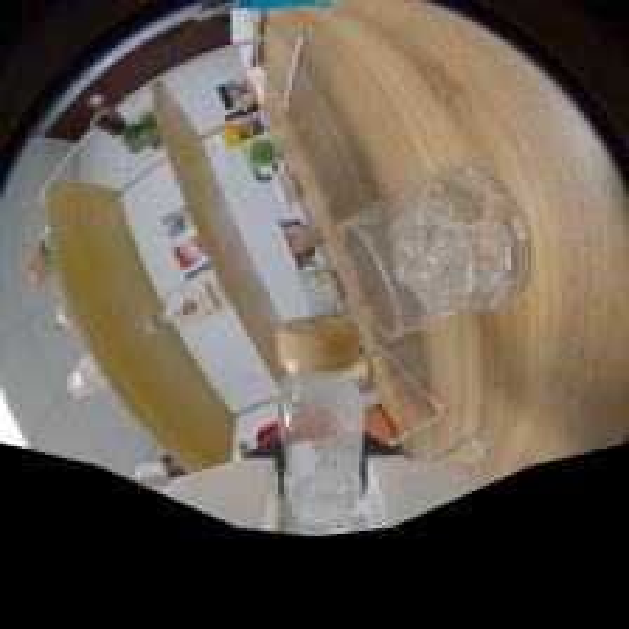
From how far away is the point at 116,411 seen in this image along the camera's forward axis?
139.7 centimetres

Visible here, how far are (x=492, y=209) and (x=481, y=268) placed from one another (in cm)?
3.0

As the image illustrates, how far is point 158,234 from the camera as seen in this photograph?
5.608 ft

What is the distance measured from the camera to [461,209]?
83 millimetres

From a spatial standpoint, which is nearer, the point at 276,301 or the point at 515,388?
the point at 515,388

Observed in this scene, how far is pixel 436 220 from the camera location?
0.085m

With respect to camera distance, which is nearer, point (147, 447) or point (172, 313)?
point (172, 313)

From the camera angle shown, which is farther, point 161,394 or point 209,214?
point 161,394

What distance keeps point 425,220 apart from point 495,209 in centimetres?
3.9

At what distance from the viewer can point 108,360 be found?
183 millimetres

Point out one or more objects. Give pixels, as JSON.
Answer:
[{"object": "ice-filled glass", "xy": [436, 268]}, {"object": "clear bottle", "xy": [321, 442]}, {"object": "bare wooden worktop", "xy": [563, 155]}]

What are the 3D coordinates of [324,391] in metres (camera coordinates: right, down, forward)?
(0.004, 0.031, 0.098)

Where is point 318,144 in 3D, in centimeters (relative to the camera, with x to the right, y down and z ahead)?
(0.6, -23.7, 27.8)

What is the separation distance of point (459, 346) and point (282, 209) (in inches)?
75.77

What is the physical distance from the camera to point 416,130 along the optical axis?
111 mm

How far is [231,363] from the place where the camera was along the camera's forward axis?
2180 millimetres

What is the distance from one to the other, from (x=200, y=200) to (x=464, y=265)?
0.581 ft

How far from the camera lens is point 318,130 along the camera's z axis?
0.819ft
